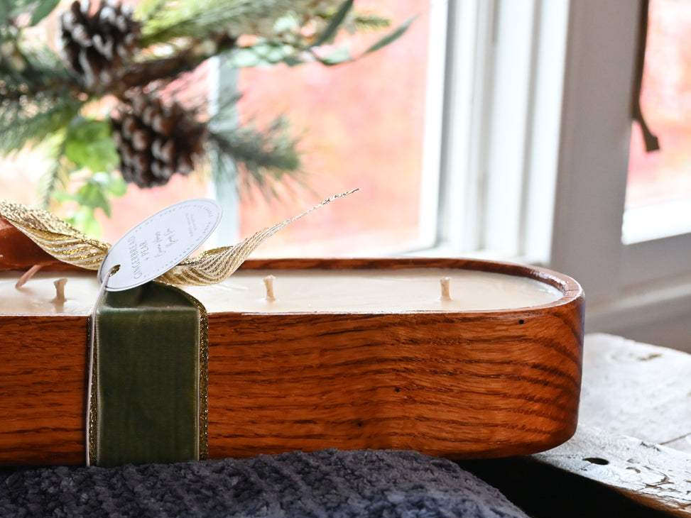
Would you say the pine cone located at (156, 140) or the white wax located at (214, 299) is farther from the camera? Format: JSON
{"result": "pine cone"}
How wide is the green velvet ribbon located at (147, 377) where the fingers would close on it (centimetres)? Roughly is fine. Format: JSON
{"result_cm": 4}
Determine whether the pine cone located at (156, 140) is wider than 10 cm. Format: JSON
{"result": false}
